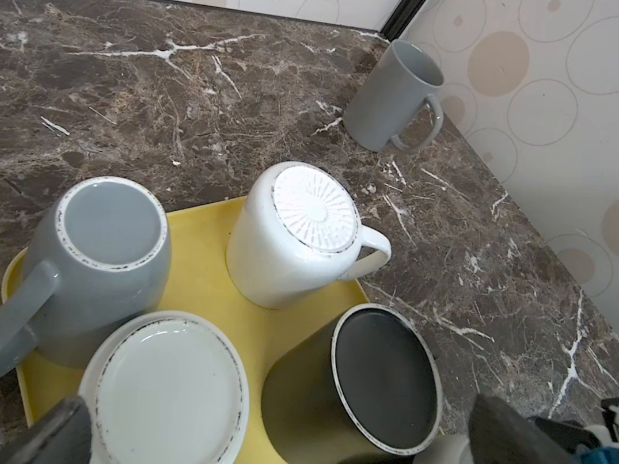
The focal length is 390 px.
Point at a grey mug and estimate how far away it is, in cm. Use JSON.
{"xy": [403, 83], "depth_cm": 45.1}
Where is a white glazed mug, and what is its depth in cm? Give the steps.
Position in the image: (300, 236)
Edge pixels: (273, 166), (320, 287)
Span in the image = √((320 - 273)² + (287 - 166)²) = 130 px
True span ≈ 8.9 cm
Depth = focal length × true span / span in the image = 390 × 8.9 / 130 = 26.7 cm
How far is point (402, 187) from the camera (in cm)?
51.7
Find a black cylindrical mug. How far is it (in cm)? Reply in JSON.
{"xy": [350, 404], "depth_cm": 20.5}
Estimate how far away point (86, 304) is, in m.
0.188
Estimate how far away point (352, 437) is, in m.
0.205
